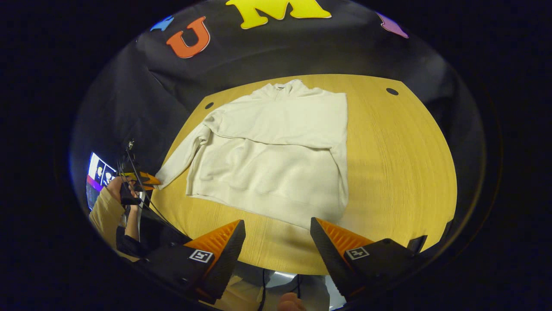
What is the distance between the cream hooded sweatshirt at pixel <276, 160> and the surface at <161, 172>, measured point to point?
54.6 cm
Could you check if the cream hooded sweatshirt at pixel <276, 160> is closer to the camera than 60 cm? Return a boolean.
True
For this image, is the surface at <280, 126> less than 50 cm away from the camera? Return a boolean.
True
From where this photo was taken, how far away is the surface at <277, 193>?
27.5 cm
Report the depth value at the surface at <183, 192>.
37.1 cm
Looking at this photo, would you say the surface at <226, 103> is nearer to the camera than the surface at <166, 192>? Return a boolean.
False
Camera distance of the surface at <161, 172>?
46.3 cm
